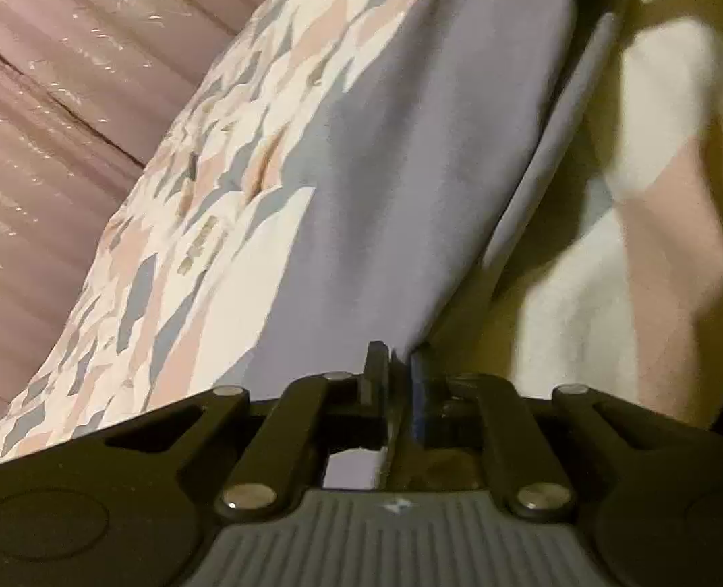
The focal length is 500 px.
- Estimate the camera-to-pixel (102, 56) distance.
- Approx. 65.6 inches.
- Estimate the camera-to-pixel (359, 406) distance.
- Approx. 4.2 inches.
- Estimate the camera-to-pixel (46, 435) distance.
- Approx. 31.1 inches.
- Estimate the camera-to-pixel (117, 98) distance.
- Approx. 68.6 inches.
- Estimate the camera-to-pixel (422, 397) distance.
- Approx. 4.3 inches.
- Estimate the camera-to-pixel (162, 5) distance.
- Approx. 68.7 inches.
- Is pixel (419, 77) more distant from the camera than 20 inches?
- No.
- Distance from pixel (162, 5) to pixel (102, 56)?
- Approx. 13.4 inches.
